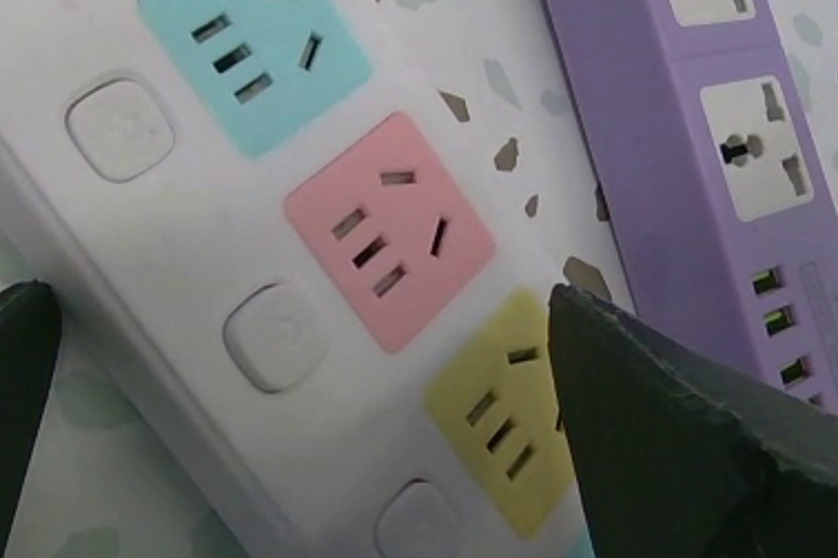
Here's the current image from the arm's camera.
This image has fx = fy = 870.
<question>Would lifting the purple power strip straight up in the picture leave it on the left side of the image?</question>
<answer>No</answer>
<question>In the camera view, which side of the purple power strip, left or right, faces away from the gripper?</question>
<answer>Right</answer>
